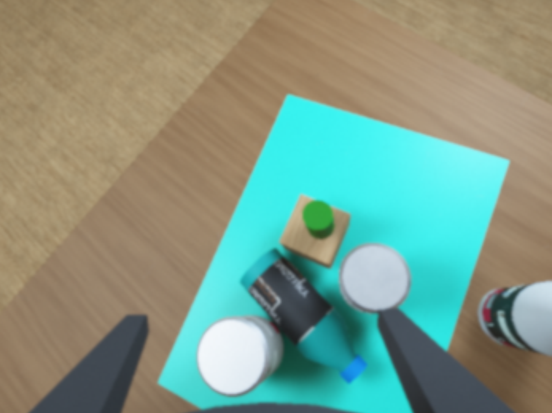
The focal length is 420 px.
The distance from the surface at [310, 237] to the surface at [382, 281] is 104 millimetres.
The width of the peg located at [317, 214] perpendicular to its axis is 31 millimetres.
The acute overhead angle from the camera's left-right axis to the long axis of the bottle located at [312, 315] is 46 degrees.
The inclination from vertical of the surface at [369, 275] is 90 degrees.
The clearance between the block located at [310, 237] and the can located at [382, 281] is 13 millimetres.
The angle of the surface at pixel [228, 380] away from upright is 90 degrees.
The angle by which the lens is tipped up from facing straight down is 16 degrees.
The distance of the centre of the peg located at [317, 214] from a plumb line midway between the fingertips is 93 millimetres.
